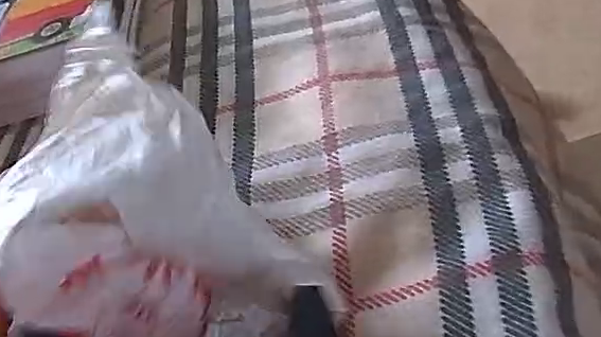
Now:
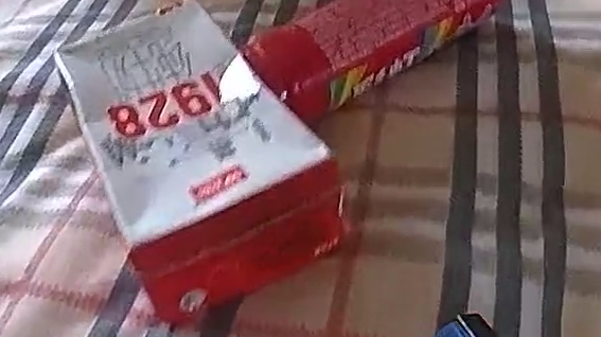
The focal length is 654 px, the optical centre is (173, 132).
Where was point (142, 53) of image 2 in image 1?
out of view
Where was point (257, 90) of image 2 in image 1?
out of view
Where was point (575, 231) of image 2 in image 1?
out of view
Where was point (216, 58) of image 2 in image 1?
out of view
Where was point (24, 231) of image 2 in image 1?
out of view
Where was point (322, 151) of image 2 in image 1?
out of view
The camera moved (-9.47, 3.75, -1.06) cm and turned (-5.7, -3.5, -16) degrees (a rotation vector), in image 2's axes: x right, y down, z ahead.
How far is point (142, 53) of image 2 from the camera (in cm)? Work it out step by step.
Same point in image 1: out of view, so can't triangulate
Estimated depth: about 18.2 cm
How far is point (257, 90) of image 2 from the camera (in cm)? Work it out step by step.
Same point in image 1: out of view, so can't triangulate
Estimated depth: about 15.8 cm
